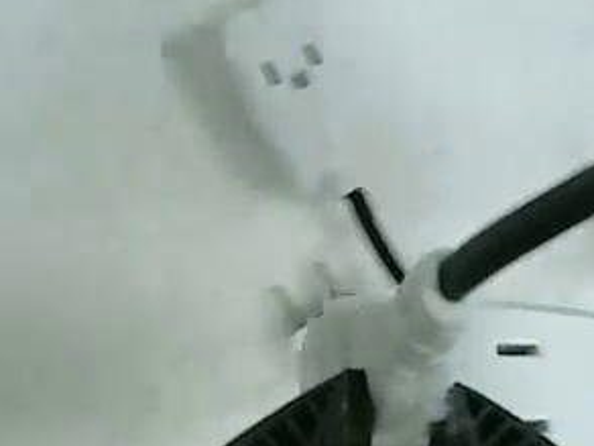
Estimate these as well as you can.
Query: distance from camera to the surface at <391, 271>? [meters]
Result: 0.240 m
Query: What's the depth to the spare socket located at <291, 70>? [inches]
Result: 9.4 in
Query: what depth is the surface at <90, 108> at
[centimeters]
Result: 25.6 cm
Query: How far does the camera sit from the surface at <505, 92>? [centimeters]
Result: 26.0 cm
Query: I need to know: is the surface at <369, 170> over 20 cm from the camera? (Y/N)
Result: Y
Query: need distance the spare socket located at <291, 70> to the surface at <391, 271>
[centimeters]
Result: 5.7 cm
